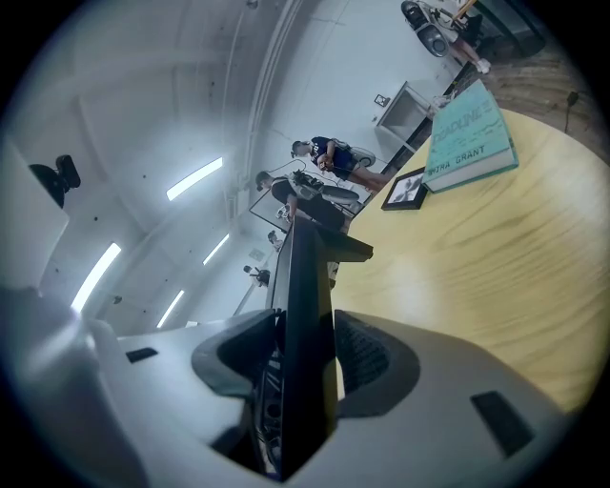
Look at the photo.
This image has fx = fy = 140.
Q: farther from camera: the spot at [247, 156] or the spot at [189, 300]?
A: spot at [189, 300]
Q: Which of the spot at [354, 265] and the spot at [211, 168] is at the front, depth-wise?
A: spot at [354, 265]
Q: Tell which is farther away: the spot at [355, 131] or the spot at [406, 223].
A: spot at [355, 131]
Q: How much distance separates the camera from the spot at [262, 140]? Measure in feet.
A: 9.6
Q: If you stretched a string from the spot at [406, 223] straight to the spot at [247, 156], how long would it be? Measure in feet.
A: 11.4
